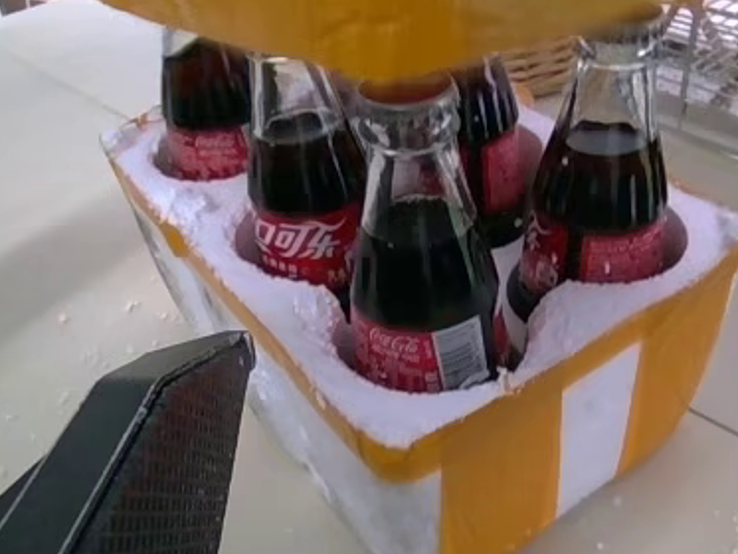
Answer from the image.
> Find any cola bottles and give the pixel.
(420, 270)
